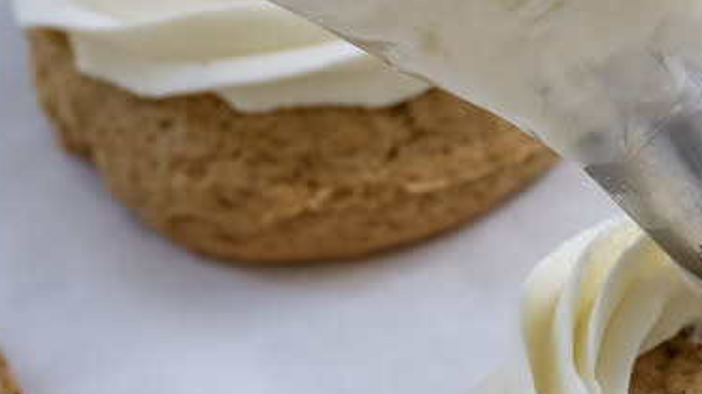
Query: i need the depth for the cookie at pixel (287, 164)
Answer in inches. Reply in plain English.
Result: The picture puts the cookie at pixel (287, 164) at a depth of 11.7 inches.
